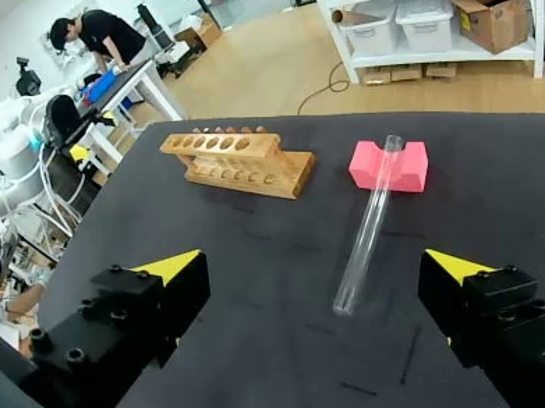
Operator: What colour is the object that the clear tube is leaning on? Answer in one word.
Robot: Pink
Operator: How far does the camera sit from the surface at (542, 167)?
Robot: I'd say 8.6 inches.
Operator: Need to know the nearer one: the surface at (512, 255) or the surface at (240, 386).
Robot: The surface at (512, 255) is nearer the lens.
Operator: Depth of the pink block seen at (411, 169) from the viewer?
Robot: Estimated at 10.7 inches.
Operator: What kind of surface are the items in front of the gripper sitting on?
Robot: A dark tabletop
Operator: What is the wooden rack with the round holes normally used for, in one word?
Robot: Holding
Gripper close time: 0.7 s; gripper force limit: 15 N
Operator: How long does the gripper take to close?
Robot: The gripper takes 0.7 s to close.
